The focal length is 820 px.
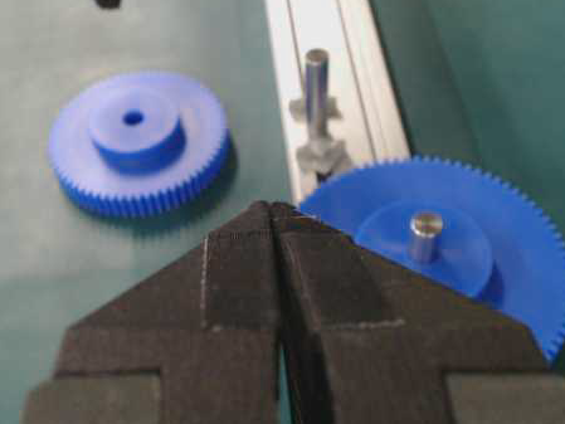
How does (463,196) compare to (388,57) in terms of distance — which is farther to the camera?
(388,57)

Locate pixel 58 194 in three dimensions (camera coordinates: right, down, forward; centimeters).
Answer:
(-12.8, -1.0, 46.3)

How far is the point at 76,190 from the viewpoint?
0.445 meters

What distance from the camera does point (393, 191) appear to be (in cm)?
38.1

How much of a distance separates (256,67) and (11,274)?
0.660 ft

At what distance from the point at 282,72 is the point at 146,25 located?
0.123 metres

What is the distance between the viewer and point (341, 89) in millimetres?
468

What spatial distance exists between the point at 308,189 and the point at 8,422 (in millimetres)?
186

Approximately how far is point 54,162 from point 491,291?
9.69 inches

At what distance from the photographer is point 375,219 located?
359 millimetres

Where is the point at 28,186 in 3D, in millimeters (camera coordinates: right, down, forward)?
(-148, -15, 468)

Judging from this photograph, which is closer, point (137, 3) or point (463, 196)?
point (463, 196)

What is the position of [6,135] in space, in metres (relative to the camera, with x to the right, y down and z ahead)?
(-0.170, -0.047, 0.495)

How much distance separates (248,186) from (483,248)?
15.5 centimetres

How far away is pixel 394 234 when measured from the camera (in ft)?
1.161

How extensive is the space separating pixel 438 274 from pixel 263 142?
172 millimetres

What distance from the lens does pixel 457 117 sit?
48.6 centimetres

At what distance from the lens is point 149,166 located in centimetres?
44.8

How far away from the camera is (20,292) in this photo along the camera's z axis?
42.2cm

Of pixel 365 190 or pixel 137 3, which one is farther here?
pixel 137 3

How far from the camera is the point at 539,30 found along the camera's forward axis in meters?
0.530
